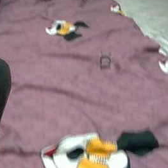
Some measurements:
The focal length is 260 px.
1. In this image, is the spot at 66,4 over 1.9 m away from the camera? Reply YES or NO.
NO
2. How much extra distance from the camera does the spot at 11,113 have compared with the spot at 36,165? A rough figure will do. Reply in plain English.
It's 0.08 m deeper.
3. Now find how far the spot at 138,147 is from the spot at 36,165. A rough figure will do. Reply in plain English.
Just about 0.13 m.
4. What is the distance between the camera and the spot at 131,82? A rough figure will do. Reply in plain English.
Around 0.49 m.
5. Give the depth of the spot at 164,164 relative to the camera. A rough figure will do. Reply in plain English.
The camera is 0.31 m from the spot at 164,164.
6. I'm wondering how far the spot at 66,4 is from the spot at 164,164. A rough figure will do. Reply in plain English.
Best guess: 0.77 m.
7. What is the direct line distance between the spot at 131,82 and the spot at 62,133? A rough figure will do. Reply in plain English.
Best guess: 0.19 m.
